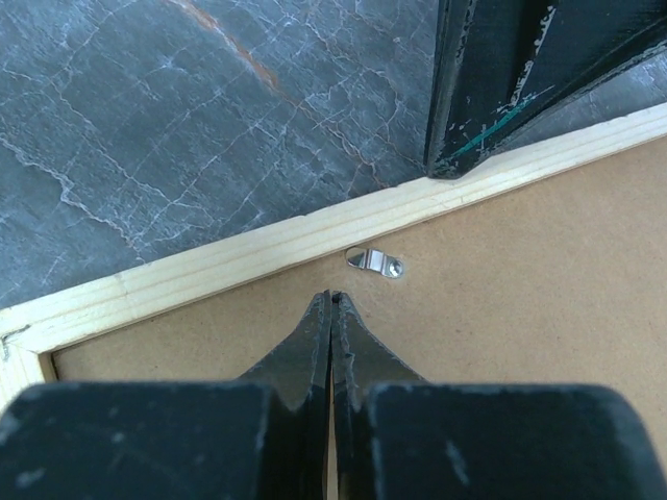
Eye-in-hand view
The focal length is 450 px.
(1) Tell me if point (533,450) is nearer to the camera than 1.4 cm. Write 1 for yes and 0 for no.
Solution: 0
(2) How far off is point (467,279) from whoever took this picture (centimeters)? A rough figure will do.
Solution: Roughly 17 cm from the viewpoint.
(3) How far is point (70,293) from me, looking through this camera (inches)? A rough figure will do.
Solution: Close to 5 in.
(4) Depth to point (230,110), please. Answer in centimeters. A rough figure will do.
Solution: I'd estimate 17 cm.
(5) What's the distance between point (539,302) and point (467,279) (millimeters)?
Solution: Close to 34 mm.
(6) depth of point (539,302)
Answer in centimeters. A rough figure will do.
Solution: I'd say 18 cm.
